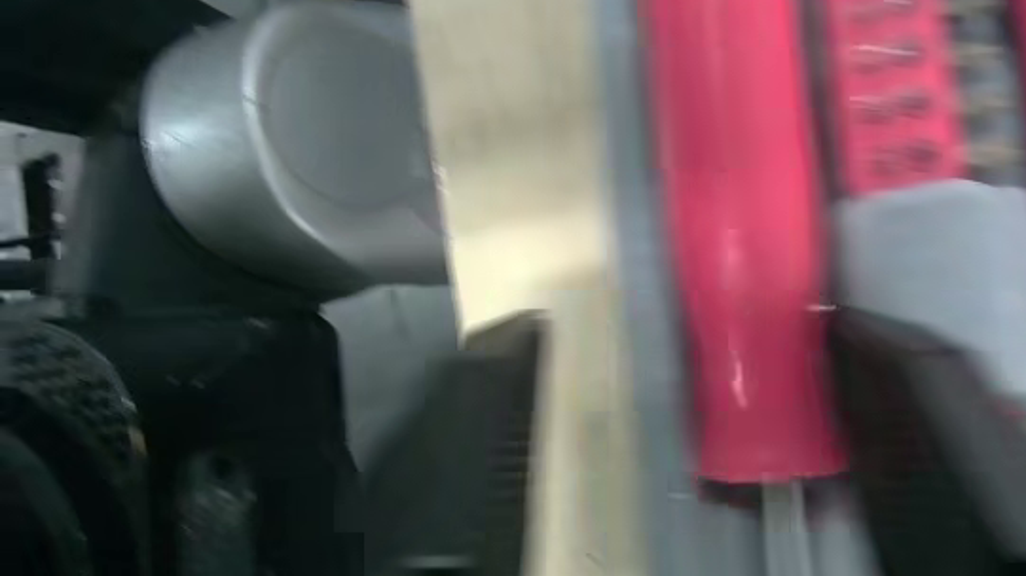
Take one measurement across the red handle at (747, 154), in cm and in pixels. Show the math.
Real size ≈ 2.2 cm
Edge pixels: (659, 164), (811, 147)
Size in the image = √((811 - 659)² + (164 - 147)²) = 153 px
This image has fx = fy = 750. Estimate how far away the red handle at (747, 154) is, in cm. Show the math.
Depth = focal length × real size / size in the image = 750 × 2.2 / 153 = 10.8 cm
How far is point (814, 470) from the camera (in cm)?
9.8
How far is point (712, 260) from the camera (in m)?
0.103
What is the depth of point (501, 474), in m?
0.067
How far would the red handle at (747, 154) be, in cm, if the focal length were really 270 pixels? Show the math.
Depth = focal length × real size / size in the image = 270 × 2.2 / 153 = 3.9 cm
